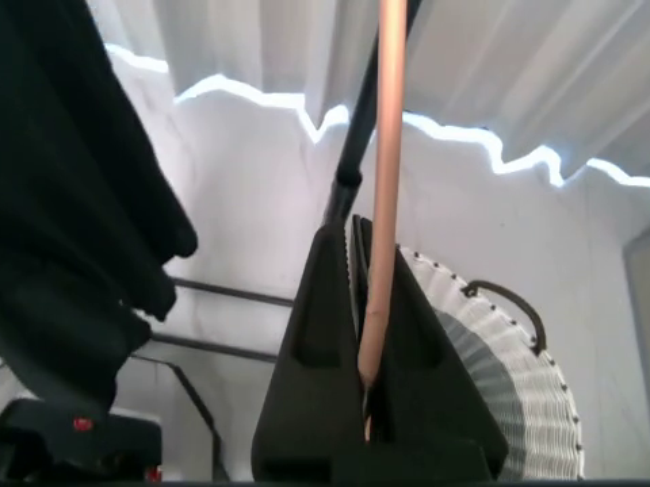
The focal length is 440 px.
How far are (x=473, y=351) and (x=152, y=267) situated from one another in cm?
60.1

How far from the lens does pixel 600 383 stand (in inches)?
45.17

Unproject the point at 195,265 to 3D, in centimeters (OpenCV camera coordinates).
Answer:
(-33.1, 5.7, 111.6)

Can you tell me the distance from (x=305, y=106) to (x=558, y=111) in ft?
2.371

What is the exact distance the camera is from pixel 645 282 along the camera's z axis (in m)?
1.233

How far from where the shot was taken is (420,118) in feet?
4.527

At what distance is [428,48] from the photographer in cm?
115.7

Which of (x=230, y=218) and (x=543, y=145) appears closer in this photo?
(x=230, y=218)

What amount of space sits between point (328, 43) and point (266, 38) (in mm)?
217

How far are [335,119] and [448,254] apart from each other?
1.748 ft

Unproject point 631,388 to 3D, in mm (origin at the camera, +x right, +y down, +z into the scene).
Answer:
(796, 378, 1150)

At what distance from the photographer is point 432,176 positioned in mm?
1320

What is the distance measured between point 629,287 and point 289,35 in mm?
1210

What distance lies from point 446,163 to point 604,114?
16.73 inches

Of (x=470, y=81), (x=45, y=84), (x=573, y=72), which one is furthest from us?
(x=470, y=81)

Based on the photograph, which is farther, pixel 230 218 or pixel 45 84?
pixel 230 218

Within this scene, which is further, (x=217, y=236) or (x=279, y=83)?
(x=279, y=83)

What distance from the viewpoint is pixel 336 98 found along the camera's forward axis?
4.457ft

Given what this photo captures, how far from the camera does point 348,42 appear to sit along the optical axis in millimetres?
1158

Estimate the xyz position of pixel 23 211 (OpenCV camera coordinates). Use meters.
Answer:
(-0.262, -0.028, 0.371)

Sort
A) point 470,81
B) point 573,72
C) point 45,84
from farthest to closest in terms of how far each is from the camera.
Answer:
point 470,81
point 573,72
point 45,84

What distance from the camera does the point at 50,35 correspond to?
35.8 cm

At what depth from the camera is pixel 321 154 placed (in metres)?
1.298
